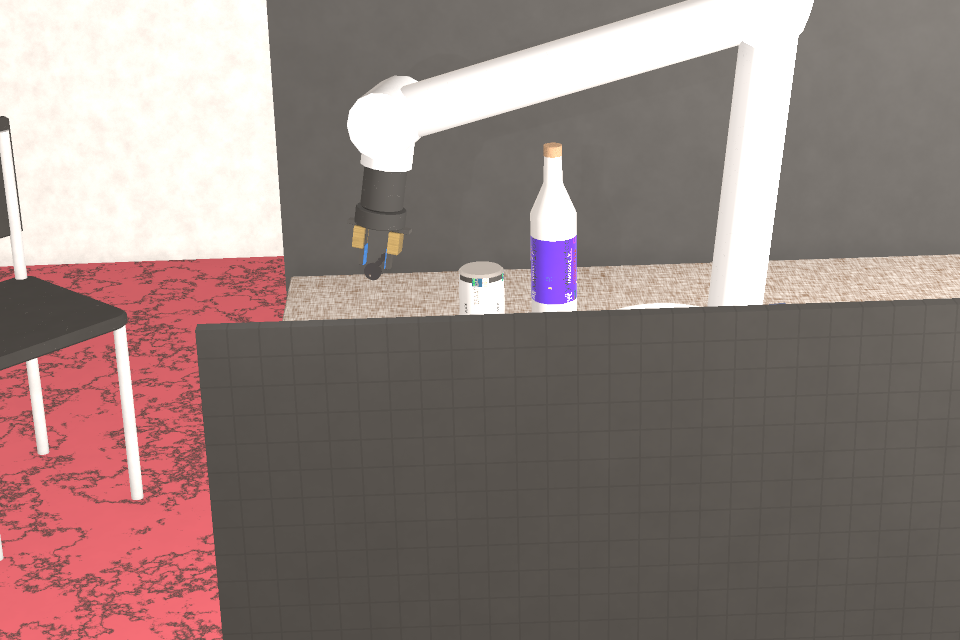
* **point-to-point distance pixel (520,603)–the bottle at (553,240):** 0.9 metres.
* **straight-line distance pixel (760,117) to the can at (481,288):** 0.7 metres.
* **the bottle at (553,240) z-depth:** 2.8 metres.
* **farther target (the can at (481,288), pixel (724,14)):** The can at (481,288).
